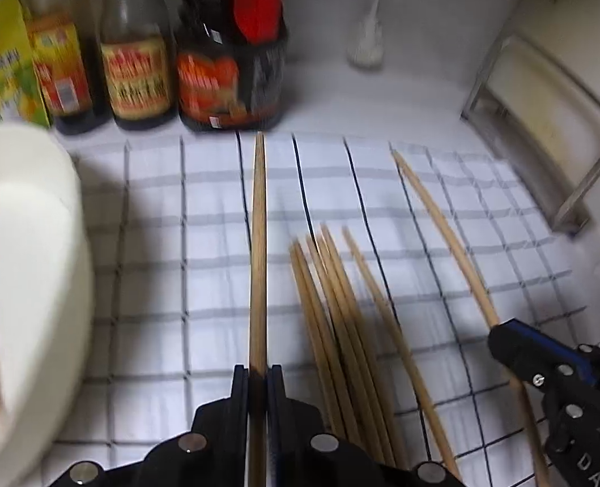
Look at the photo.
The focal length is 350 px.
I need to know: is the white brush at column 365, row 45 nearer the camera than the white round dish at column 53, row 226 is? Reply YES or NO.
NO.
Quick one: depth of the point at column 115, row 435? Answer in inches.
5.9 in.
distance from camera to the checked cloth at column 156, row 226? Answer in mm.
241 mm.
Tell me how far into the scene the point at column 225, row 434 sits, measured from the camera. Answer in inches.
3.0 in.
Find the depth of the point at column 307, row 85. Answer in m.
0.383 m.
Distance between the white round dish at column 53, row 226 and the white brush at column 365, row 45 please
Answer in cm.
35.8 cm.
